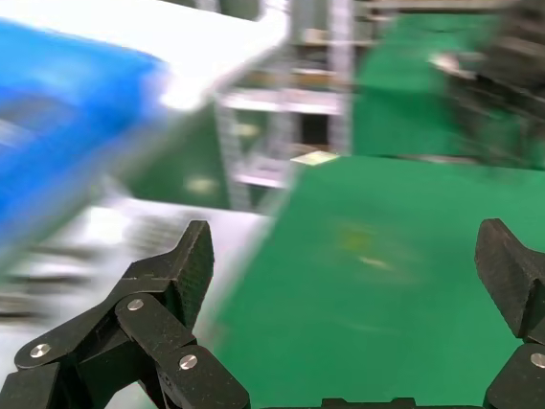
Q: How far is pixel <217, 255> from me, looking through this camera? A rough figure will do.
A: 83 centimetres or so.
Q: camera to pixel <437, 244> distance pls
A rough figure will do.
A: Roughly 62 centimetres from the viewpoint.
Q: what is distance of pixel <508, 334> to the camera
A rough figure will do.
A: Maybe 48 centimetres.
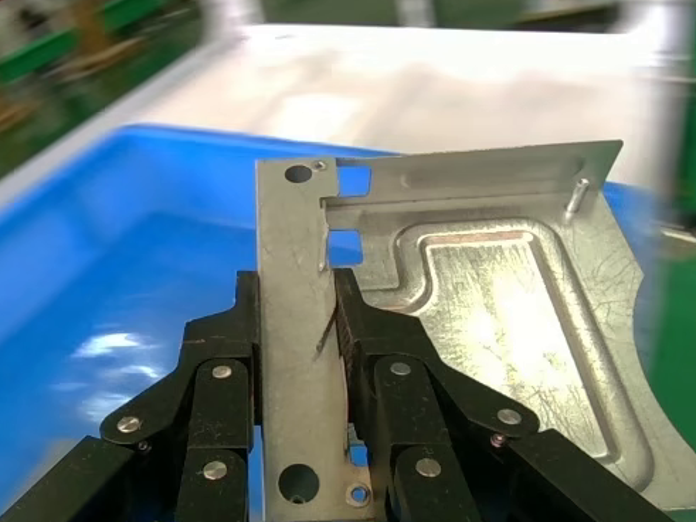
Q: How far is pixel <618, 63> from me, looking through this camera? A rough figure will do.
A: 58 centimetres or so.
Q: camera to pixel <666, 307> distance pls
A rough figure will do.
A: Roughly 70 centimetres from the viewpoint.
Q: what is distance of pixel <682, 271> to the camera
A rough figure will do.
A: Maybe 75 centimetres.
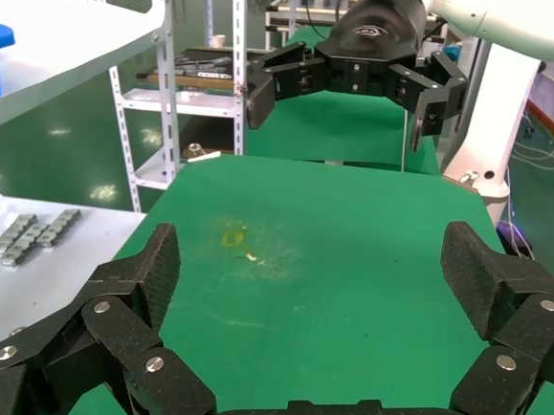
Q: How far is pixel <253, 358> from me, looking through this camera? A rough figure will do.
A: 47 centimetres or so.
Q: camera to pixel <409, 217> distance pls
A rough figure will do.
A: Roughly 72 centimetres from the viewpoint.
Q: what is distance of pixel <13, 235> to the camera
A rough figure will do.
A: Maybe 78 centimetres.
